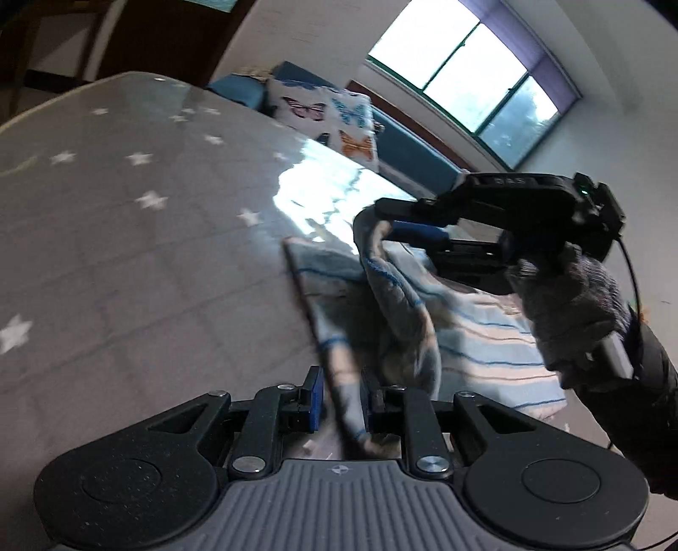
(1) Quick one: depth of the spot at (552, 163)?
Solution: Close to 233.3 centimetres.
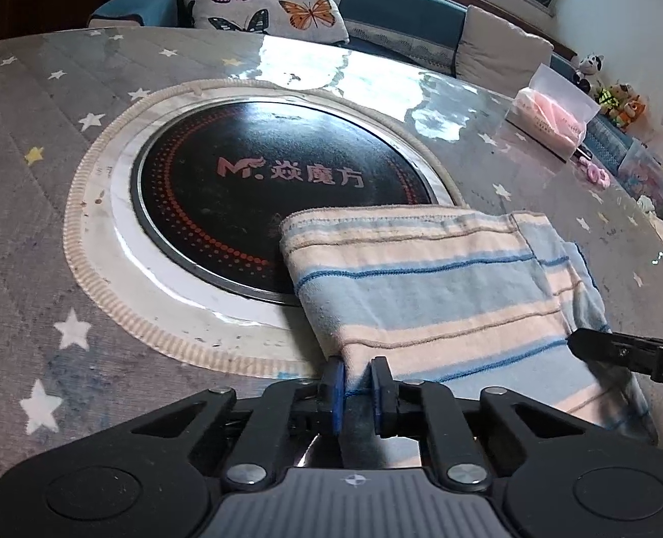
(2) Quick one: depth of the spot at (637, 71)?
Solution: Close to 145.4 centimetres.
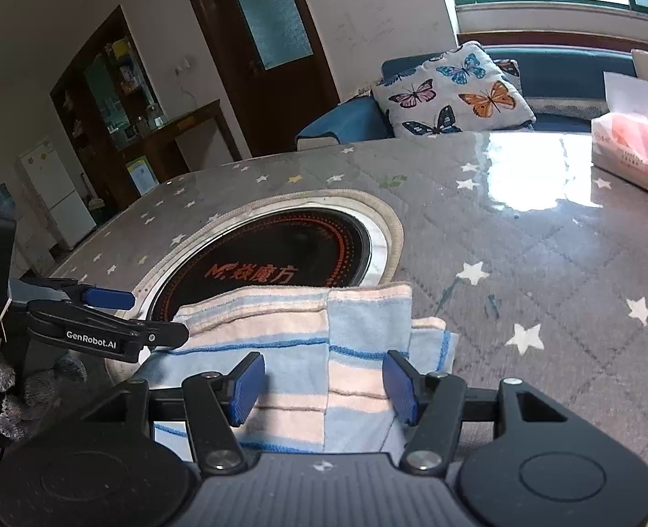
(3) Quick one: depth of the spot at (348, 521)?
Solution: Close to 4.1 centimetres.
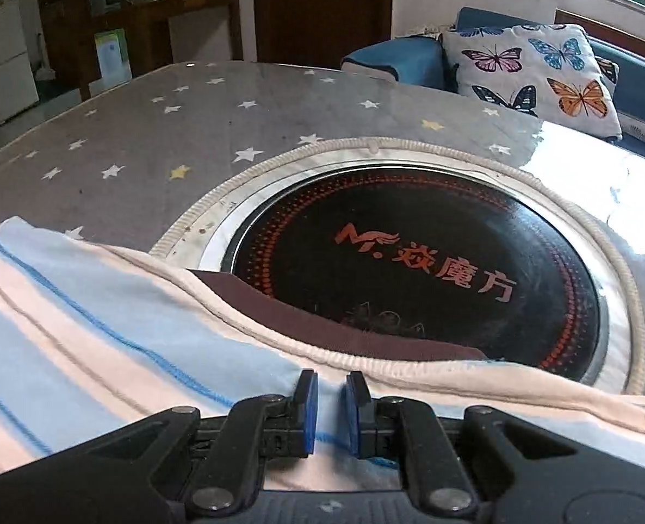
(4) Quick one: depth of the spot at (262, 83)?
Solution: Close to 50.5 centimetres.
